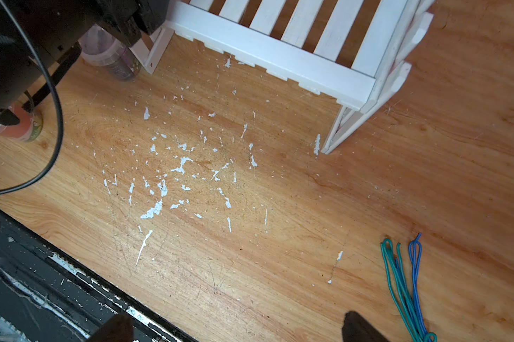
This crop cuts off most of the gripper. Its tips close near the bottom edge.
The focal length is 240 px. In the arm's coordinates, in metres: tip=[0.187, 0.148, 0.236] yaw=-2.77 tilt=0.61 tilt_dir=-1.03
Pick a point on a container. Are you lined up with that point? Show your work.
Container: at (107, 53)
Where the gripper would land if lowered straight down: (255, 257)
Gap right in the image ≈ -0.192 m
Gap up in the image ≈ 0.248 m
Image right, in the arm's axes = (cos(yaw), sin(yaw)) = (cos(-2.77), sin(-2.77)) = (-0.932, -0.363)
Image up, in the arm's axes = (-sin(yaw), cos(yaw)) = (0.363, -0.932)
Move = gap right × image right + gap up × image up = -0.192 × (-0.932, -0.363) + 0.248 × (0.363, -0.932) = (0.269, -0.161) m
Target = tip + move = (0.187, 0.148) + (0.269, -0.161) = (0.456, -0.013) m
Distance to move = √(0.269² + (-0.161)²) = 0.313 m
Lined up (within 0.02 m)? 0.313 ≥ 0.02, so no
